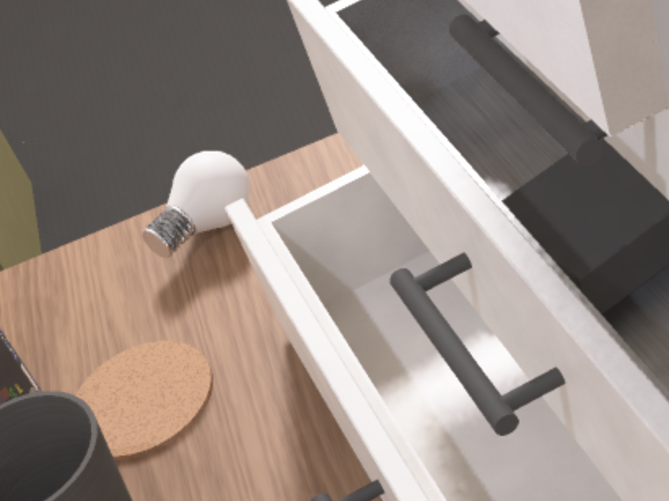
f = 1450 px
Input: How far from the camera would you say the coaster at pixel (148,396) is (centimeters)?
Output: The image puts the coaster at pixel (148,396) at a depth of 89.0 cm.
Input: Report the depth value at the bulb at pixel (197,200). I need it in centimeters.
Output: The image puts the bulb at pixel (197,200) at a depth of 96.4 cm.
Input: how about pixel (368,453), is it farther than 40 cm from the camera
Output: Yes
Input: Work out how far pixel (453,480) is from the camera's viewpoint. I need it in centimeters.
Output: Relative to the camera, pixel (453,480) sits at a depth of 75.7 cm.
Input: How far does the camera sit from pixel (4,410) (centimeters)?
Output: From the viewpoint of this photo, pixel (4,410) is 75.3 cm away.
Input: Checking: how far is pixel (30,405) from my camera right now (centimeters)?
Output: In camera coordinates, pixel (30,405) has a depth of 75.4 cm.
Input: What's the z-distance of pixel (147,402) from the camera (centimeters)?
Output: Pixel (147,402) has a depth from the camera of 88.6 cm.
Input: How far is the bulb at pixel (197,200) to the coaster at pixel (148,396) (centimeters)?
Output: The estimated distance from the coaster at pixel (148,396) to the bulb at pixel (197,200) is 14.5 cm.
